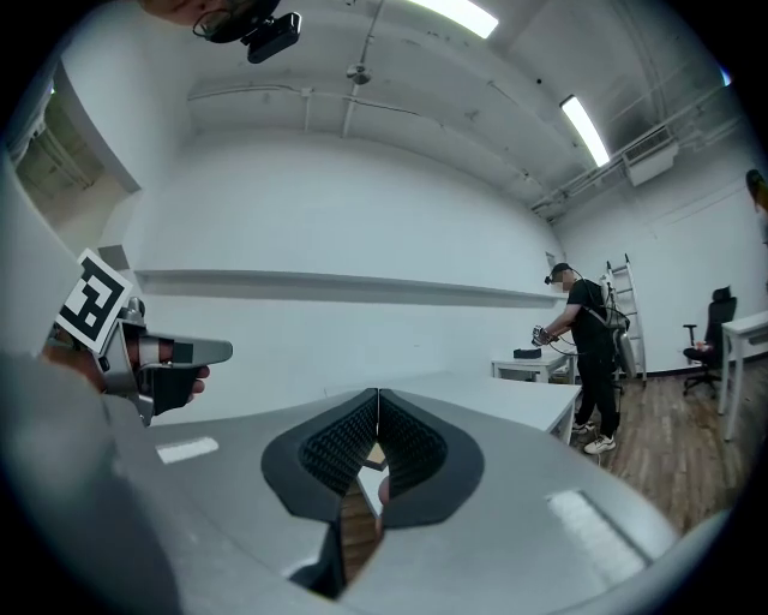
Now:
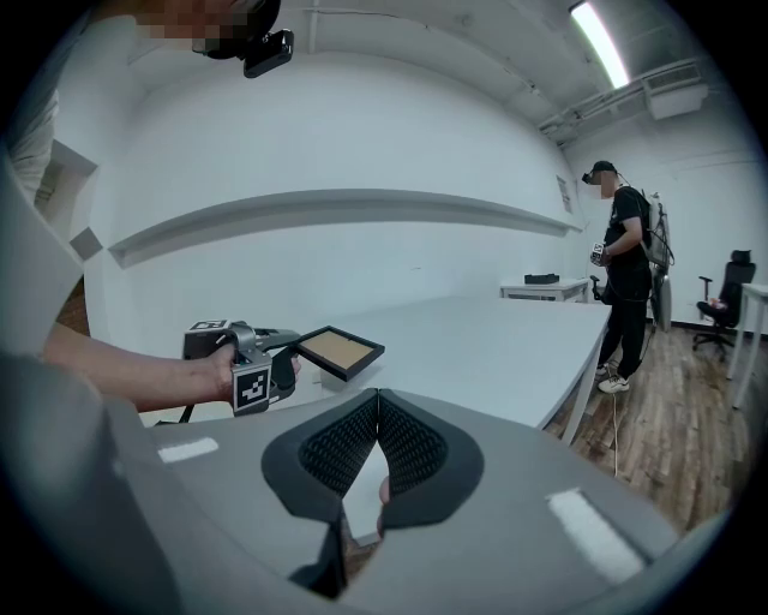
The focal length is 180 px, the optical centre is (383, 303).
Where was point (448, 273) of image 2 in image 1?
[443, 350]
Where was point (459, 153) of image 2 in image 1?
[458, 244]
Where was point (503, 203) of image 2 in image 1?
[494, 287]
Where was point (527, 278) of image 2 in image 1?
[516, 352]
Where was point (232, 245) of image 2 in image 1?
[256, 306]
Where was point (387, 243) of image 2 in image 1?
[391, 323]
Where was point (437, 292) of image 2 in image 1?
[433, 367]
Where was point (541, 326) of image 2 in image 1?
[513, 410]
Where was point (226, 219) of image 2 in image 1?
[254, 281]
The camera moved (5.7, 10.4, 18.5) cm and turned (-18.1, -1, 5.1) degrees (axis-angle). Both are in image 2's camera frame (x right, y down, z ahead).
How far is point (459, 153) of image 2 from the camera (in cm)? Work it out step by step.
In image 1: (458, 244)
Lens distortion: too large to triangulate
Depth by eye: about 108.9 cm
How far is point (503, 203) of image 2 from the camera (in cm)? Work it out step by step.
In image 1: (494, 287)
Lens distortion: too large to triangulate
Depth by eye: about 123.4 cm
